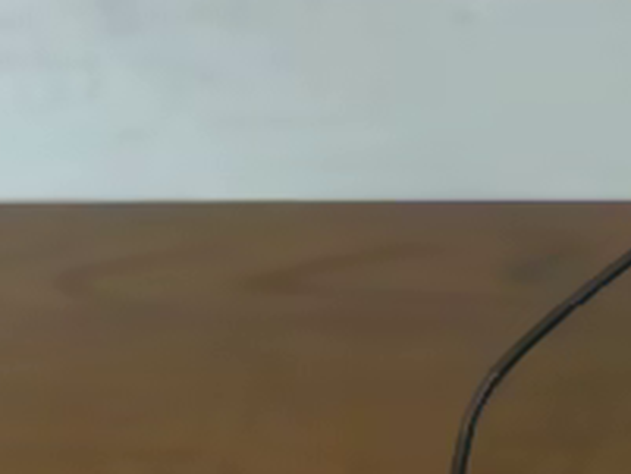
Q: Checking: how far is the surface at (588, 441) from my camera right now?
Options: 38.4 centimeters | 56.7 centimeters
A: 38.4 centimeters
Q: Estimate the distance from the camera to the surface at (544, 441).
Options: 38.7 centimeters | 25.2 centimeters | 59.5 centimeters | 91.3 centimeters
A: 38.7 centimeters
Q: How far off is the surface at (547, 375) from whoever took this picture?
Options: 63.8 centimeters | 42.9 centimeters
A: 42.9 centimeters
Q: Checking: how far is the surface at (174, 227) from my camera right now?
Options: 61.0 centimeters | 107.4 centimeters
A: 61.0 centimeters
